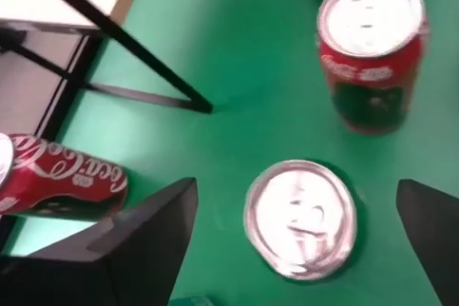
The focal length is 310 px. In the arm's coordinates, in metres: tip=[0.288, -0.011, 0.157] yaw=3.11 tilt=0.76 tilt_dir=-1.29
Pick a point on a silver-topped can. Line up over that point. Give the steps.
Silver-topped can: pixel (301, 216)
Spot straight below the gripper: (316, 208)
Offset right in the picture ≈ -0.007 m
Offset up in the picture ≈ -0.003 m
Picture right, in the arm's axes = (cos(yaw), sin(yaw)) = (cos(3.11), sin(3.11)) = (-1.000, 0.032)
Picture up, in the arm's axes = (-sin(yaw), cos(yaw)) = (-0.032, -1.000)
Move = offset right × picture right + offset up × picture up = -0.007 × (-1.000, 0.032) + (-0.003) × (-0.032, -1.000) = (0.007, 0.003) m
Target = tip + move = (0.288, -0.011) + (0.007, 0.003) = (0.295, -0.008) m
Distance to move = √(0.007² + 0.003²) = 0.008 m
Lined up to begin with (within 0.02 m)? 0.008 < 0.02, so yes
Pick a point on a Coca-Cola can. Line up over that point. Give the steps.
Coca-Cola can: pixel (372, 49)
Spot straight below the gripper: (316, 208)
Offset right in the picture ≈ 0.035 m
Offset up in the picture ≈ 0.081 m
Picture right, in the arm's axes = (cos(yaw), sin(yaw)) = (cos(3.11), sin(3.11)) = (-1.000, 0.032)
Picture up, in the arm's axes = (-sin(yaw), cos(yaw)) = (-0.032, -1.000)
Move = offset right × picture right + offset up × picture up = 0.035 × (-1.000, 0.032) + 0.081 × (-0.032, -1.000) = (-0.038, -0.080) m
Target = tip + move = (0.288, -0.011) + (-0.038, -0.080) = (0.250, -0.091) m
Distance to move = √((-0.038)² + (-0.080)²) = 0.089 m
Lined up to begin with (within 0.02 m)? 0.089 ≥ 0.02, so no
